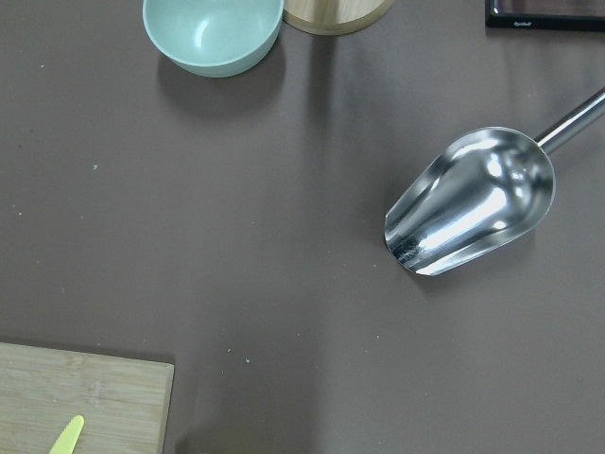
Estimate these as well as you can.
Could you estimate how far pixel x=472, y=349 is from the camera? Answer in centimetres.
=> 38.2 cm
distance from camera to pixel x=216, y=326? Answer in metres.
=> 0.403 m
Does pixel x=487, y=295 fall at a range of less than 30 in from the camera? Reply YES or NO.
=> YES
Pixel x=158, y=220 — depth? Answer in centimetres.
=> 42.9 cm
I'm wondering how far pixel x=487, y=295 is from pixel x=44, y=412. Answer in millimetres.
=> 404 mm
